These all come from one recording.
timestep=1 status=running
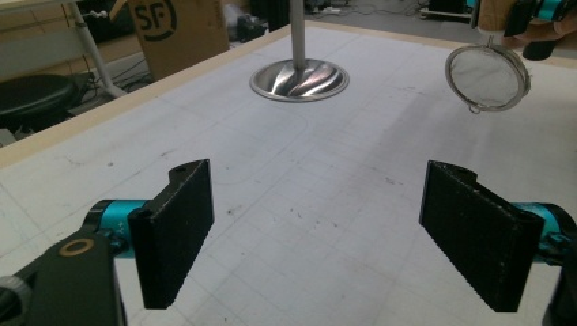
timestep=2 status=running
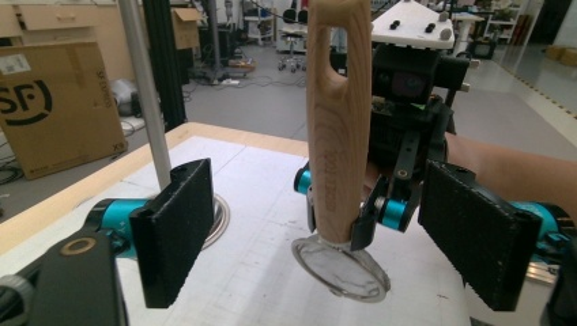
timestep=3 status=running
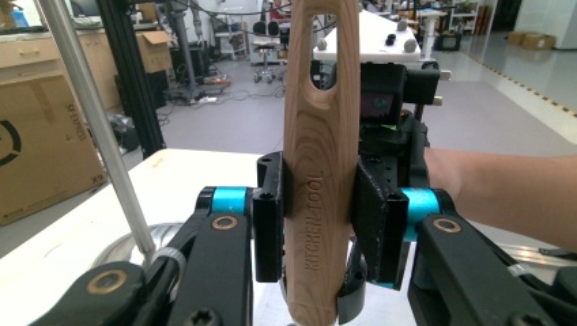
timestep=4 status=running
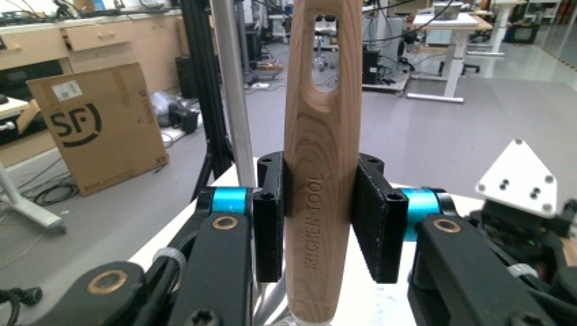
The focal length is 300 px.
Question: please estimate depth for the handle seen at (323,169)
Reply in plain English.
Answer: I'd estimate 3.7 inches.

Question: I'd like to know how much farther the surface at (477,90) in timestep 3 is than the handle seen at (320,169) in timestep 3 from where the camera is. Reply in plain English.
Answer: The surface at (477,90) in timestep 3 sits 121.8 inches further back.

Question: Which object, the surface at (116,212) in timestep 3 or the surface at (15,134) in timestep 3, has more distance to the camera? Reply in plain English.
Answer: The surface at (15,134) in timestep 3, by depth.

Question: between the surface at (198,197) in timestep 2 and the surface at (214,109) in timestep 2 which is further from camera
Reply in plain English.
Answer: The surface at (214,109) in timestep 2 is farther.

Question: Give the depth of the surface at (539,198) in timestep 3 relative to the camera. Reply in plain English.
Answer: About 9.4 inches.

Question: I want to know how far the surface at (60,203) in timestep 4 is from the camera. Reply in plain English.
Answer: The surface at (60,203) in timestep 4 sits about 63.8 inches away.

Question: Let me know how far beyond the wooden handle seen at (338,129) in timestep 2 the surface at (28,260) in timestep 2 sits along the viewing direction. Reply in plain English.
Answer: 8.9 inches, approximately.

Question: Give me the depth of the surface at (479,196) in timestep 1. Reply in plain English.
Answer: Maybe 2.8 inches.

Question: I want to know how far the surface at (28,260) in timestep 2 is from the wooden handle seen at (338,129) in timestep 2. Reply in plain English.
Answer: Looks like 16.1 inches.

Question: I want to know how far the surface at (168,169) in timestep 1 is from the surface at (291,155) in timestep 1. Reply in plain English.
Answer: Close to 5.0 inches.

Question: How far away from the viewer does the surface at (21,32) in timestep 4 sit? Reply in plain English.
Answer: Looks like 76.0 inches.

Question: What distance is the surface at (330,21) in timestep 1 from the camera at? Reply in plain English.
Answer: Depth: 114.5 inches.

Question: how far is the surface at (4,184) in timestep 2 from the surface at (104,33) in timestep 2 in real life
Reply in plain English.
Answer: About 63.4 inches apart.

